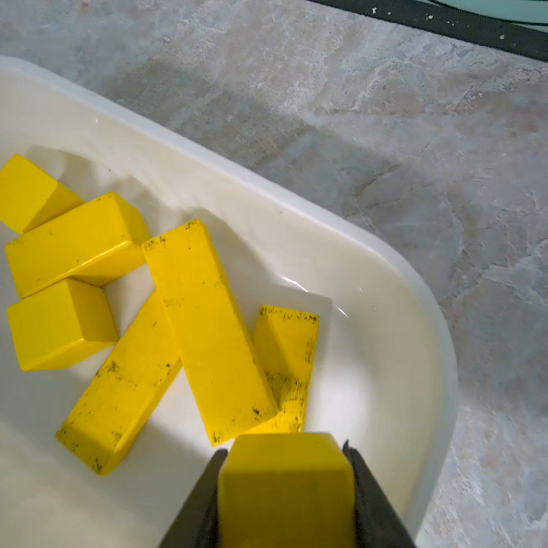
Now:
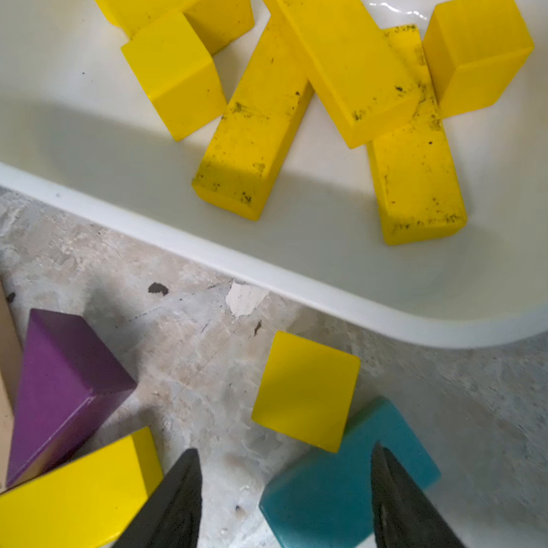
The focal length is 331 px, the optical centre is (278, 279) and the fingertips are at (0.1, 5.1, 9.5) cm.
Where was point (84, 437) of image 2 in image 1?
out of view
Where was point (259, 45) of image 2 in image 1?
[146, 304]
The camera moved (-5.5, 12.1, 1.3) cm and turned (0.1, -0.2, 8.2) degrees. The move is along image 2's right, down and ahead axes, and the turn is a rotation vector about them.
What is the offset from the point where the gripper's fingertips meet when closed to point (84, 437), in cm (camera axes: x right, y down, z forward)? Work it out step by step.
In image 1: out of view, so can't triangulate
Estimated depth ≈ 13.5 cm
Right of the camera ≈ -7.9 cm
Down from the camera ≈ 6.1 cm
Offset = (right, down, depth) − fingertips = (-7.9, 6.1, 13.5) − (0.1, 5.1, 9.5) = (-8.0, 1.0, 4.0) cm
Would the fingertips close on that exact spot? no
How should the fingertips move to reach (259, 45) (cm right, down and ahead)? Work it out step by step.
In image 1: (146, 304)
Lens distortion: small
Without the rotation = (146, 304) rotated by (-0.1, 0.2, -8.2) degrees = (152, 323)
Disparity in y = 323 − 45 = 278 px
Pixels from centre = 323 − 279 = 44 px
Depth = (focal length × move down − pixels from centre × move ahead) / disparity = (331 × 12.1 − 44 × 1.3) / 278 = (4005.1 − 57.2) / 278 = 3947.9 / 278 = 14.2 cm
Right of the camera ≈ -0.8 cm
Down from the camera ≈ -9.4 cm
Offset = (right, down, depth) − fingertips = (-0.8, -9.4, 14.2) − (0.1, 5.1, 9.5) = (-0.9, -14.5, 4.7) cm
Would the fingertips close on that exact spot? no
